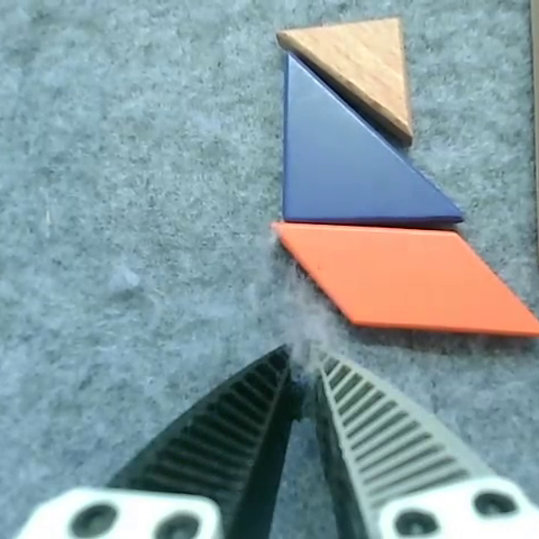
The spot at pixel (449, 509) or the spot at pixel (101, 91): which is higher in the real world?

the spot at pixel (449, 509)

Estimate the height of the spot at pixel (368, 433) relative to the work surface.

~37 mm

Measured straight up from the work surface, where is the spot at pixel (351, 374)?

~20 mm

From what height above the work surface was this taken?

~135 mm

